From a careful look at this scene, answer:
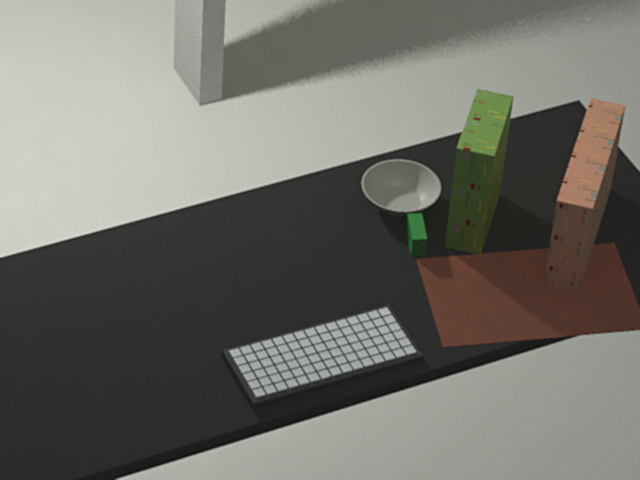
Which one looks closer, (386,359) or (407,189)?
(386,359)

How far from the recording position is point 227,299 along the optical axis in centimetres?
428.4

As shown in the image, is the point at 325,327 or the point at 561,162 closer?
the point at 325,327

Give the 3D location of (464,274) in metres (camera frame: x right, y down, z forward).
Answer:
(0.243, 0.058, 4.362)

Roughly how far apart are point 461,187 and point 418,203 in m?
0.18

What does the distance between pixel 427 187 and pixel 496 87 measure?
1.39m

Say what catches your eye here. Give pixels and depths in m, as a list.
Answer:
- keyboard (321, 356): 4.174 m

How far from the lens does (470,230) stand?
14.338ft

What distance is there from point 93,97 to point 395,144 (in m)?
0.68

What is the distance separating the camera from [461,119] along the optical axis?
5754 mm

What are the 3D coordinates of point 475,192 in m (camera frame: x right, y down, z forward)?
(0.259, -0.079, 4.313)

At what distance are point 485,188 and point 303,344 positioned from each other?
409mm

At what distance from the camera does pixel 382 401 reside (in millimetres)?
5093

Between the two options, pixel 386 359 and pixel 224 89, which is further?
pixel 224 89

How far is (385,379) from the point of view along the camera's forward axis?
416.8 cm

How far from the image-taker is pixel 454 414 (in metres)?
5.08

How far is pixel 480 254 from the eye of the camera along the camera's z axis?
4400 mm

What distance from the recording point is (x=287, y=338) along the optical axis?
4.20m
